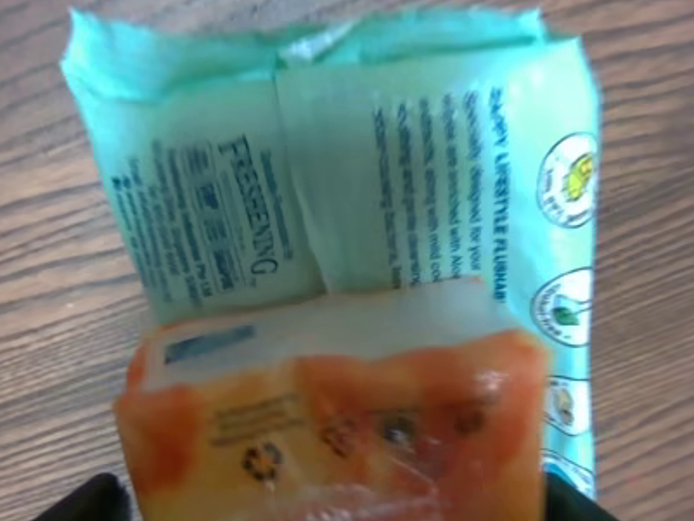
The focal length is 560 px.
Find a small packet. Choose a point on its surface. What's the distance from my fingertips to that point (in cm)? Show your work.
Where the fingertips would meet: at (311, 505), depth: about 9.5 cm
Small packet: at (333, 435), depth: about 6.9 cm
Forward = object depth - fingertip depth = 6.9 - 9.5 = -2.6 cm
Right of the fingertips: about 0.3 cm
Down from the fingertips: about -1.8 cm
Distance = sqrt(forward^2 + right^2 + down^2) = sqrt((-2.6)^2 + 0.3^2 + (-1.8)^2) = 3.2 cm
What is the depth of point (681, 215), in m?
0.20
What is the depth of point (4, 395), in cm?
19.8
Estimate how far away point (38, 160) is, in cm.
17.5
